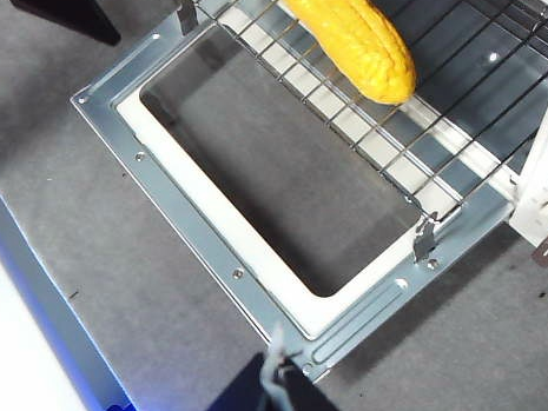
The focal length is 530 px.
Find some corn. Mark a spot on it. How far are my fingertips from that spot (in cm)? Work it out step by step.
Where the fingertips would meet: at (272, 365), depth ≈ 13.4 cm
Corn: at (349, 31), depth ≈ 29.5 cm
Forward = object depth - fingertip depth = 29.5 - 13.4 = 16.1 cm
Right of the fingertips ≈ 4.2 cm
Down from the fingertips ≈ -15.4 cm
Distance = √(forward² + right² + down²) = √(16.1² + 4.2² + (-15.4)²) = 22.7 cm
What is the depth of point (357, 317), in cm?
32.5
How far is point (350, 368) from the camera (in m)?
0.353
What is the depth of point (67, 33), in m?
0.498
